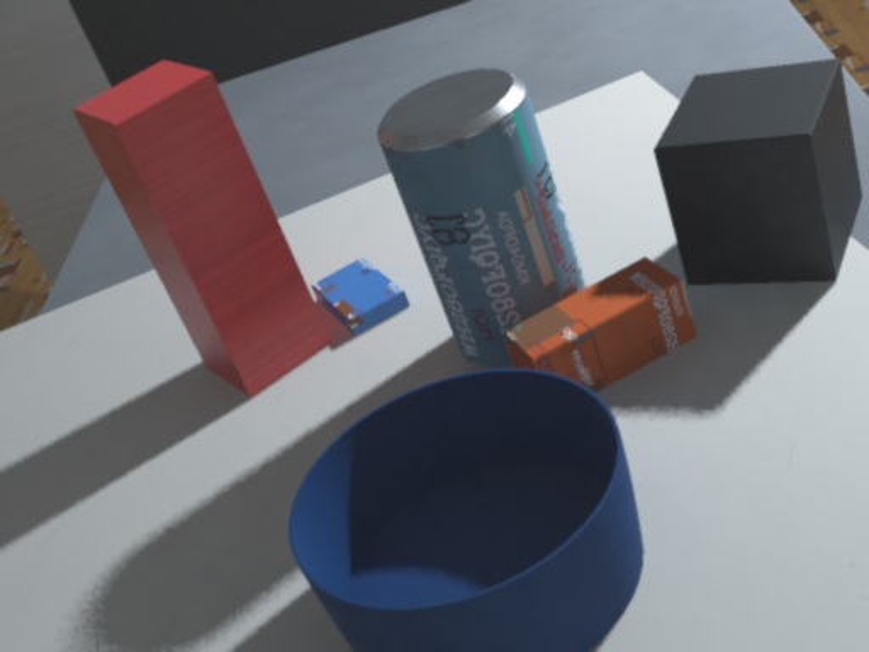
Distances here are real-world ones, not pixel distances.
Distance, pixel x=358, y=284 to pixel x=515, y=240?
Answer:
0.151 m
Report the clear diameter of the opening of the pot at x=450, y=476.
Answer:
0.119 m
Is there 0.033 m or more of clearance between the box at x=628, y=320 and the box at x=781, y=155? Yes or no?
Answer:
No
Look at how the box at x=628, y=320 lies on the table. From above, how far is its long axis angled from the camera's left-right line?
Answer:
24 deg
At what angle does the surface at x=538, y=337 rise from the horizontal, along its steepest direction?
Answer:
0 deg
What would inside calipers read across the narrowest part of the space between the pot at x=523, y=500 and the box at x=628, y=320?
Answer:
0.029 m
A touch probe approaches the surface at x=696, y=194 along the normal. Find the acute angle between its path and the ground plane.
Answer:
0 deg
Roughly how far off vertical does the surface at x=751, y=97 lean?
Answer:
90 deg
